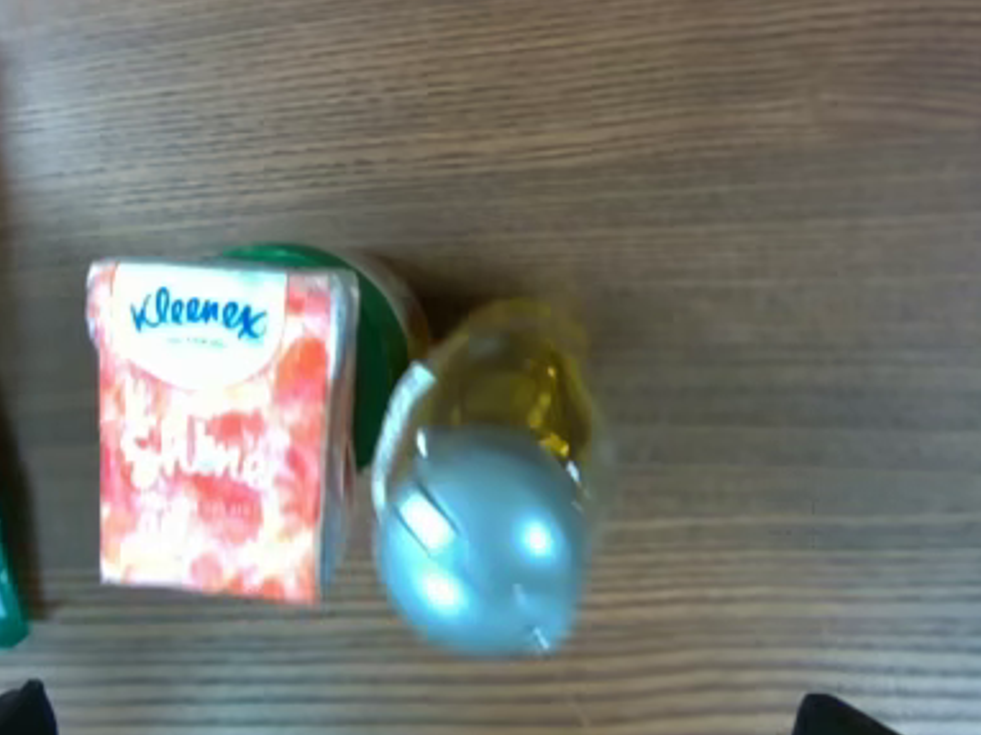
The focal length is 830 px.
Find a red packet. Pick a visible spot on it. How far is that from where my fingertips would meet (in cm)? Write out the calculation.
Where the fingertips would meet: at (417, 734), depth ≈ 9.5 cm
Red packet: at (226, 336), depth ≈ 17.2 cm
Ahead = object depth - fingertip depth = 17.2 - 9.5 = 7.7 cm
Right of the fingertips ≈ -4.0 cm
Down from the fingertips ≈ -5.4 cm
Total distance = sqrt(ahead^2 + right^2 + down^2) = sqrt(7.7^2 + (-4.0)^2 + (-5.4)^2) = 10.2 cm
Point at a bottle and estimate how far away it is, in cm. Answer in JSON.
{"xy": [493, 446], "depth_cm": 12.2}
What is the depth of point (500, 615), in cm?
12.0
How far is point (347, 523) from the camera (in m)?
0.199
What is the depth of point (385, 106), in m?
0.268
